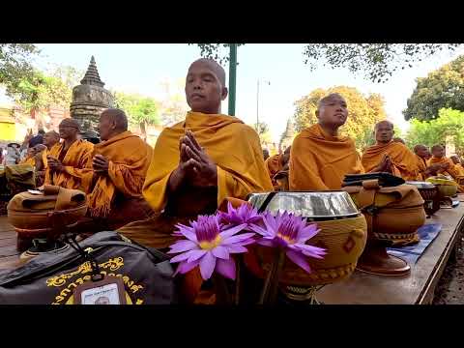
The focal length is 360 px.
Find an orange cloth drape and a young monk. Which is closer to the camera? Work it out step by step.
Orange cloth drape: at (221, 151), depth ~ 131.3 cm
Young monk: at (117, 174), depth ~ 220.3 cm
Comparison: 131.3 < 220.3
Closer to the camera: orange cloth drape
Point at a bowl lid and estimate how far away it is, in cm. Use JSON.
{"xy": [306, 203], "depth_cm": 80.3}
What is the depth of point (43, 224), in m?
1.724
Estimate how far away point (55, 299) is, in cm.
78.9
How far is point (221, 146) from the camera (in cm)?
132.7
